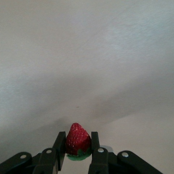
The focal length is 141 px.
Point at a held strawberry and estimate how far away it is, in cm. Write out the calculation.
Pixel: (78, 139)
Endpoints: (77, 123), (78, 160)
Span in the image = sqrt((78 - 77)^2 + (160 - 123)^2) = 37 px
Physical span: about 3.9 cm
Distance from the camera = focal length * physical span / span in the image = 141 * 3.9 / 37 = 14.9 cm
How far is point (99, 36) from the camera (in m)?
0.204
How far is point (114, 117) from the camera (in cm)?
22.2
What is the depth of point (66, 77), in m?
0.213
